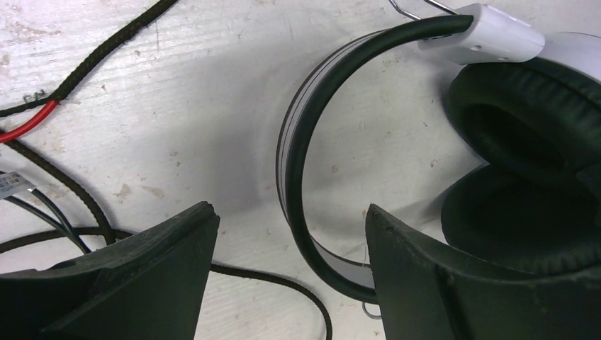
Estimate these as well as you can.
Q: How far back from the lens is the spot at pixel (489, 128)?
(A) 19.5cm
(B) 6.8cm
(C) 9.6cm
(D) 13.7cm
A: A
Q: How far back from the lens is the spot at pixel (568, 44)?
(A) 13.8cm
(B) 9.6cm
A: A
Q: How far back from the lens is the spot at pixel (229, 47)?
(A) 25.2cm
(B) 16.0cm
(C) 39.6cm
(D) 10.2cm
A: B
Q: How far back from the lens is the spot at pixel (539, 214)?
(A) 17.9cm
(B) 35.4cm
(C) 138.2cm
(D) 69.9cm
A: A
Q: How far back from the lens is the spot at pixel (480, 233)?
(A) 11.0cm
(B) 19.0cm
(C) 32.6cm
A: B
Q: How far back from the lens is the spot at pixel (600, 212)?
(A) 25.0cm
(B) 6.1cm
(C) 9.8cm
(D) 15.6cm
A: D
